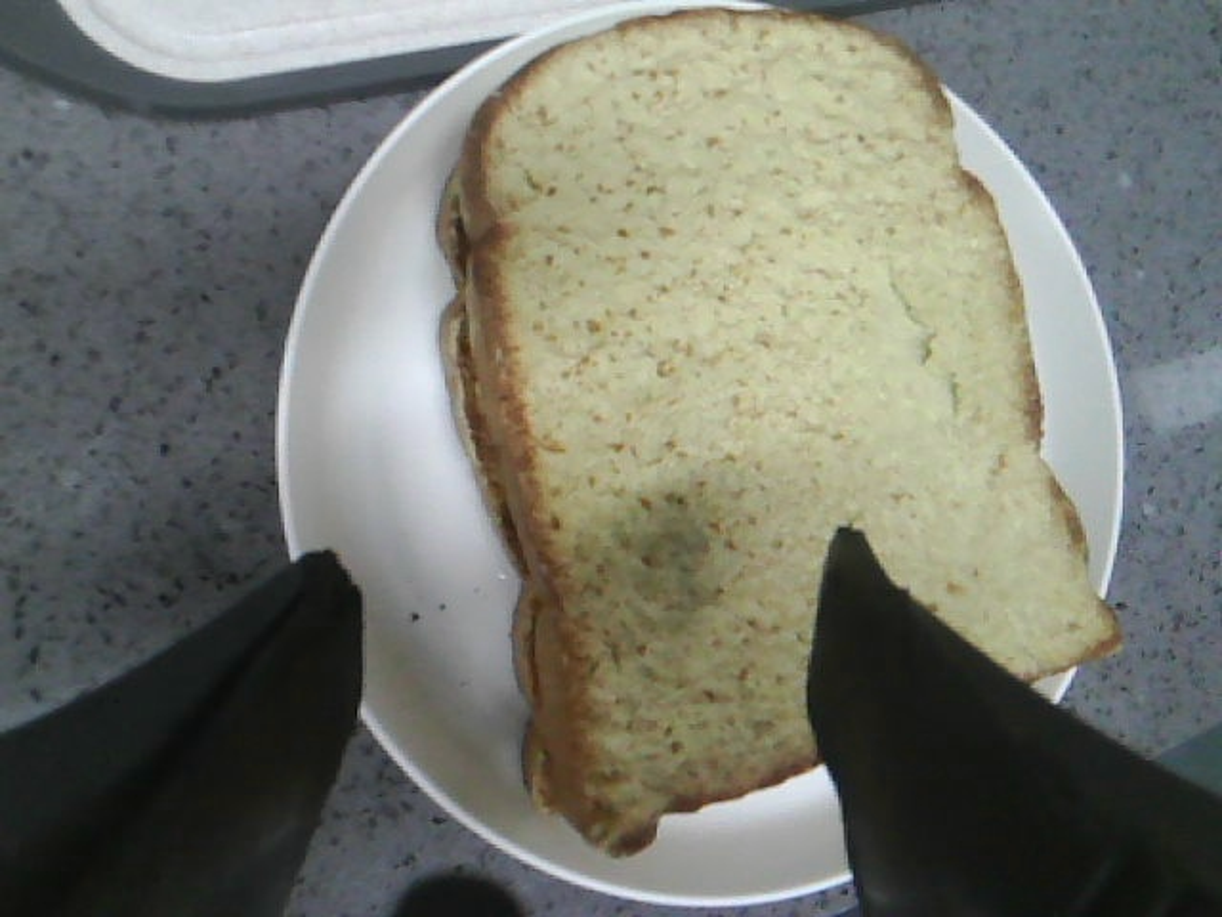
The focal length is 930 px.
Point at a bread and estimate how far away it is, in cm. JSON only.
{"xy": [736, 323], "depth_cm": 17.8}
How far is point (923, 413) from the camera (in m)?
0.19
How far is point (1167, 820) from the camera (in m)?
0.07
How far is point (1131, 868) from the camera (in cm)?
6.3
